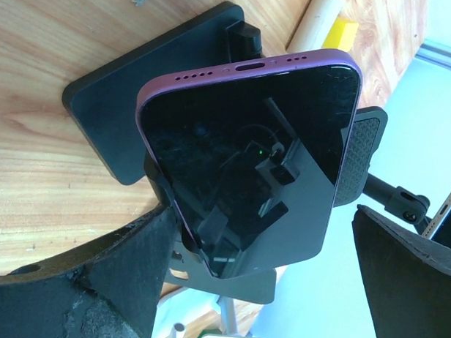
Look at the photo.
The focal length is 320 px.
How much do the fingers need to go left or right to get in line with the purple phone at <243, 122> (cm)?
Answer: Left by 0.7 cm.
